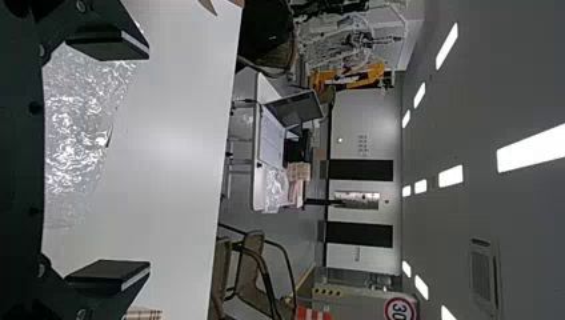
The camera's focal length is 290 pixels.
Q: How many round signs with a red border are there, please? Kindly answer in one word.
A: One
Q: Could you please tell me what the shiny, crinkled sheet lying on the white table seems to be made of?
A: It seems to be made of clear plastic.
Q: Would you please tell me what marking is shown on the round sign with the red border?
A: The number 30
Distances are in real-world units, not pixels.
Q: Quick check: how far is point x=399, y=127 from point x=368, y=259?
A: Best guess: 4.46 metres.
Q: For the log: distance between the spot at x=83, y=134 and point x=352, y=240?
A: Estimated: 9.95 metres.
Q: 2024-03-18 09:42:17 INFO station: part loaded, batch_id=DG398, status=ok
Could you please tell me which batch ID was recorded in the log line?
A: The batch ID recorded in the log line is DG398.
